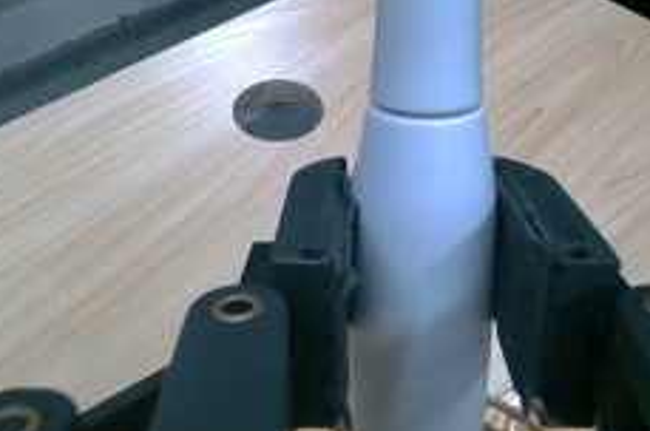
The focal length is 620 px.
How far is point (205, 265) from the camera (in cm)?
27.1
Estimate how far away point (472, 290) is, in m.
0.10
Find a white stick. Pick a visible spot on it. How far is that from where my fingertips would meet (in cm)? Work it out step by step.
Where the fingertips would meet: pixel (407, 216), depth ≈ 11.4 cm
White stick: pixel (424, 168), depth ≈ 8.9 cm
Ahead = object depth - fingertip depth = 8.9 - 11.4 = -2.5 cm
Right of the fingertips ≈ 0.0 cm
Down from the fingertips ≈ -0.9 cm
Total distance = sqrt(ahead^2 + right^2 + down^2) = sqrt((-2.5)^2 + 0.0^2 + (-0.9)^2) = 2.7 cm
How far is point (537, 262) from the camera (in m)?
0.08
